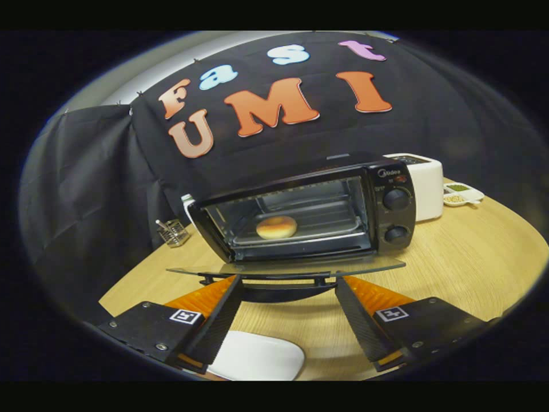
[request] From this vantage point, how far off is the black toaster oven seen at (396,212), in centimetres?
[reply] 20.9
[request] Tell which is farther away: the point at (263,165) or the white appliance seen at (424,186).
[reply] point at (263,165)
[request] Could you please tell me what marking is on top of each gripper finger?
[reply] Each one has a black and white square marker, like a simple printed code.
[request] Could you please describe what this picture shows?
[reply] A gripper with two fingers faces an open black toaster oven with a bun inside, on a wooden table in front of a black curtain with colourful letters on it.
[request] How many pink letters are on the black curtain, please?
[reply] Just one.
